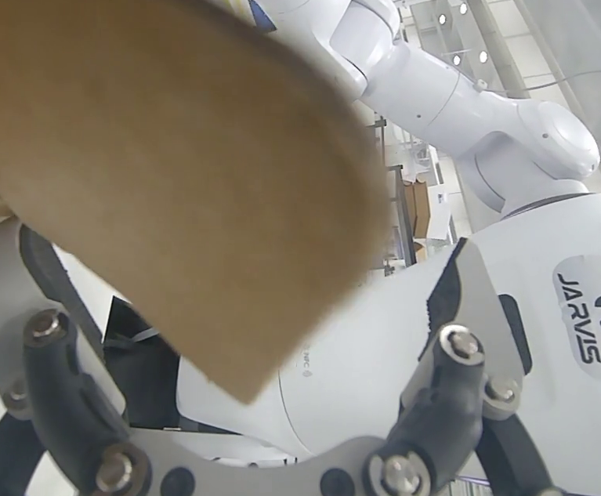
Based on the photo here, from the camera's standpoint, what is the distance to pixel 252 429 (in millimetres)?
487

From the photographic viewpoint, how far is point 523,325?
1.104ft

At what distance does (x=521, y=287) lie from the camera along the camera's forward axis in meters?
0.345

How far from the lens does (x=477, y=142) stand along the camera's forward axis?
498 mm

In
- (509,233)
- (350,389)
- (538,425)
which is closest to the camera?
(538,425)

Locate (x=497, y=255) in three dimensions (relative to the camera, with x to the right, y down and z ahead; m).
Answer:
(0.189, 0.007, 0.377)

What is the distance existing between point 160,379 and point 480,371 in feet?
2.309

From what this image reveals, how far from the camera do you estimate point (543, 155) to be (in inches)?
17.75

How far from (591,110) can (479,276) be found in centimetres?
537.9

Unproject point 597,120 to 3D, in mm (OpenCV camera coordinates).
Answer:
(3238, -1386, 4159)

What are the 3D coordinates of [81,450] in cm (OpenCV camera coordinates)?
(-3.9, 3.6, 6.4)

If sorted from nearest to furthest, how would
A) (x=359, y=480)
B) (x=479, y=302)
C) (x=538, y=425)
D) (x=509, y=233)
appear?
(x=359, y=480)
(x=479, y=302)
(x=538, y=425)
(x=509, y=233)

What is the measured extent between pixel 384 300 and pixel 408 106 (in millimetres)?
244

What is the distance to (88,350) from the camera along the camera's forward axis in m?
0.079

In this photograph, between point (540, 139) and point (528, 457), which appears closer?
point (528, 457)

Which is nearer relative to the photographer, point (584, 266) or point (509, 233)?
point (584, 266)

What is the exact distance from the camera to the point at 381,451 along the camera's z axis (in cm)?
6.4

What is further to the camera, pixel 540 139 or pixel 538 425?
pixel 540 139

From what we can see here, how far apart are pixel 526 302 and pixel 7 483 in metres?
0.368

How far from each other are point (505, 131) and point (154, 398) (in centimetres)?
70.2

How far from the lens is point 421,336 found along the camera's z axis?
1.312 feet

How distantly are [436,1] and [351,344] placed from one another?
6.186 metres

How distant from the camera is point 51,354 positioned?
0.241ft
